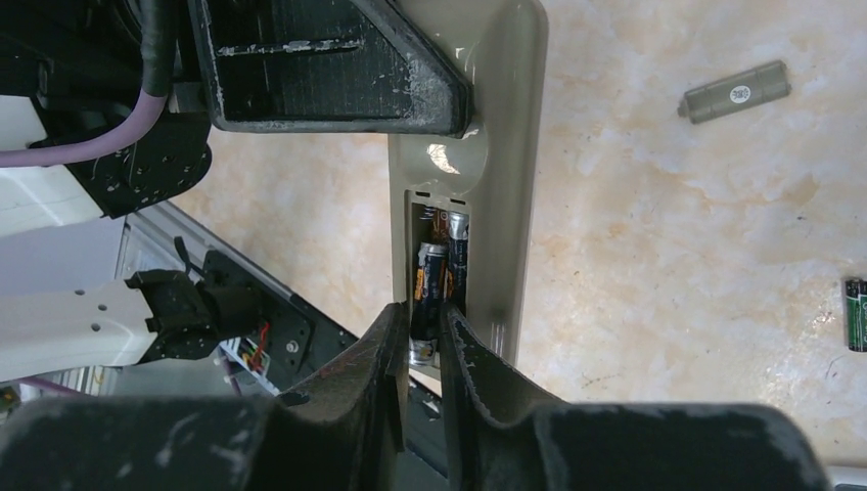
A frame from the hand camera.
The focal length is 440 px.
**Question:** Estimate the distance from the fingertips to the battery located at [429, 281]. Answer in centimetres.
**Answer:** 1.3 centimetres.

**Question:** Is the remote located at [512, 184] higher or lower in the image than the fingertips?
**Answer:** Higher.

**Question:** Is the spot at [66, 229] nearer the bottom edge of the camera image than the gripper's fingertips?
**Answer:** No.

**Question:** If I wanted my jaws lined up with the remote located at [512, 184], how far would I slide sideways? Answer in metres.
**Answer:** Right: 0.027 metres.

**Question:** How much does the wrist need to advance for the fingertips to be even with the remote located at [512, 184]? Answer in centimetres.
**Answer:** 1.5 centimetres.

